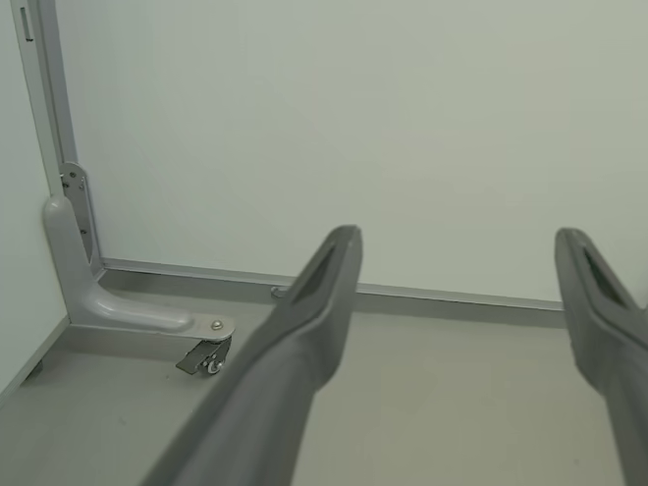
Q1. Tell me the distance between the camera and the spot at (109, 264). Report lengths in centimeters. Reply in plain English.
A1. It's 81.8 centimetres away.

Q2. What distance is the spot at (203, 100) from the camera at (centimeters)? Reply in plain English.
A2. About 65.7 centimetres from the camera.

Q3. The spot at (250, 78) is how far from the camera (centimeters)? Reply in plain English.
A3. Its depth is about 63.2 centimetres.

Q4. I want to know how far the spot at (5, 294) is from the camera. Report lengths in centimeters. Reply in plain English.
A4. It's 58.4 centimetres away.

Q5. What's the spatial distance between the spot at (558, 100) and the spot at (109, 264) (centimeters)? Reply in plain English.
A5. I'd say 70.0 centimetres.

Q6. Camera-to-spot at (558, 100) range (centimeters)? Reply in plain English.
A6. Estimated at 59.1 centimetres.

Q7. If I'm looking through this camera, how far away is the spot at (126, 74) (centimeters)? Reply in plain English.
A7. About 64.9 centimetres.

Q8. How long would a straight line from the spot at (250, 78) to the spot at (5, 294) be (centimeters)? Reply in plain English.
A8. Approximately 35.3 centimetres.

